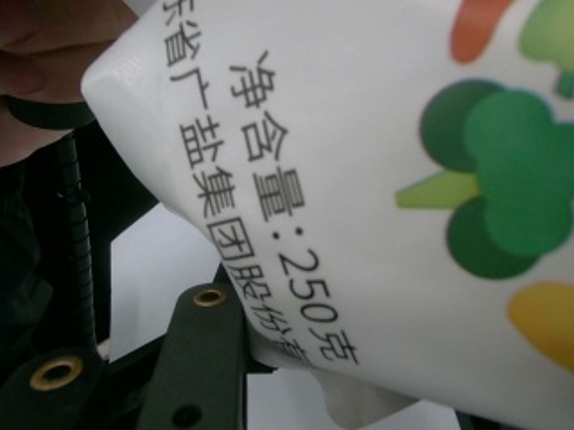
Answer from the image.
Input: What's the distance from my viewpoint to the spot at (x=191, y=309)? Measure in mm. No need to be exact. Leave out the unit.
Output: 83
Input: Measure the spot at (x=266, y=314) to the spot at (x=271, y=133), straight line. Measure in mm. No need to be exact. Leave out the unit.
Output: 34
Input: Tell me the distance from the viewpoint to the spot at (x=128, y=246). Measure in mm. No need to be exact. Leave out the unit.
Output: 433
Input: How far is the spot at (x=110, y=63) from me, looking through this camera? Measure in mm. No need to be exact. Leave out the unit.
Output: 72
